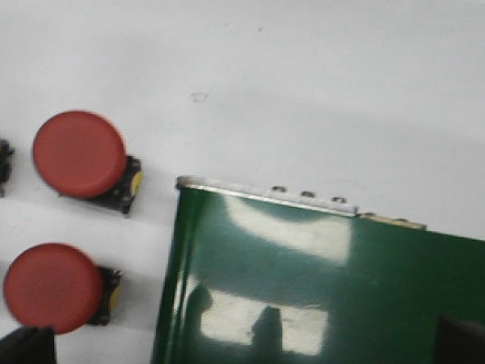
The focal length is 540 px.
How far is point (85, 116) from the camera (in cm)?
22.9
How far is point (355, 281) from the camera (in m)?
0.24
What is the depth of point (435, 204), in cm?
31.8
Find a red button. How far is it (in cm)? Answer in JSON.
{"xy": [80, 157], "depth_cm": 22.7}
